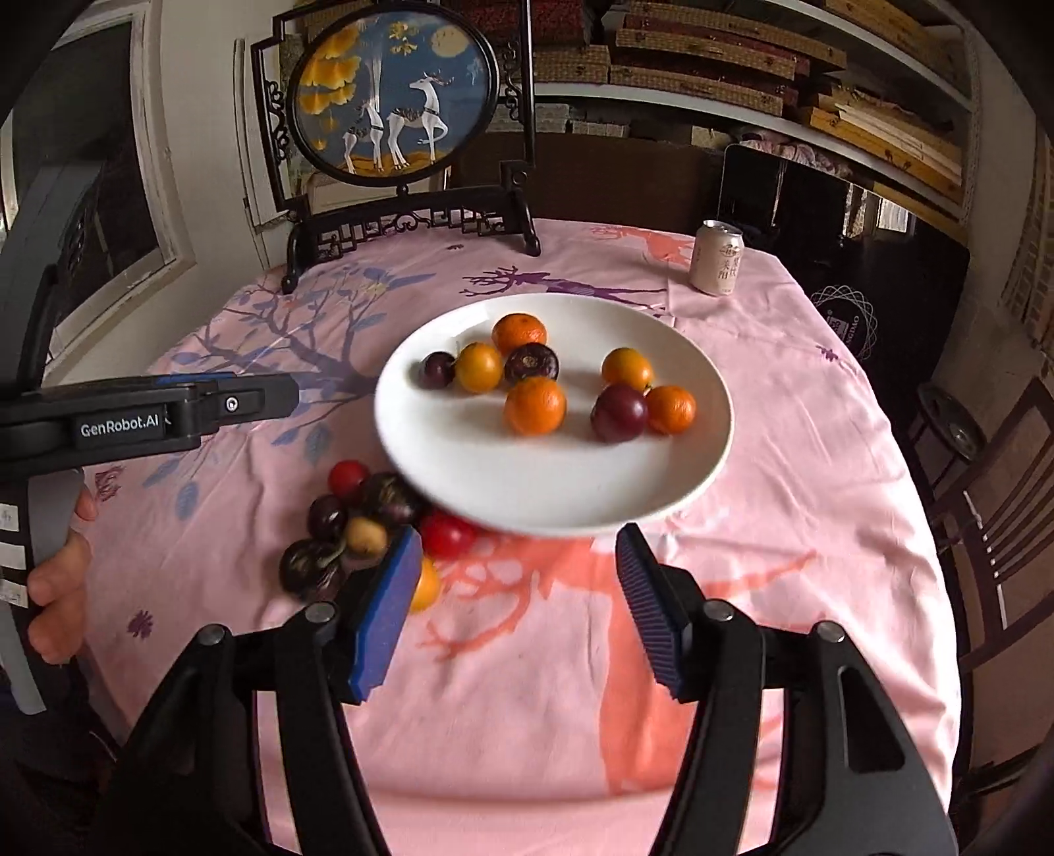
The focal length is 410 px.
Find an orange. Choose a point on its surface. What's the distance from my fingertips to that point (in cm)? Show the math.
Where the fingertips would meet: pixel (525, 541), depth ≈ 12.9 cm
Orange: pixel (535, 405), depth ≈ 25.7 cm
Ahead = object depth - fingertip depth = 25.7 - 12.9 = 12.8 cm
Right of the fingertips ≈ 0.8 cm
Down from the fingertips ≈ -5.2 cm
Total distance = √(ahead² + right² + down²) = √(12.8² + 0.8² + (-5.2)²) = 13.8 cm
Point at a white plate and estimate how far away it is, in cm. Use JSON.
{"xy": [565, 482], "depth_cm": 25.3}
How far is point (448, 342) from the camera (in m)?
0.34
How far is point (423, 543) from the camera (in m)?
0.21
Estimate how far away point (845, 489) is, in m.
0.23
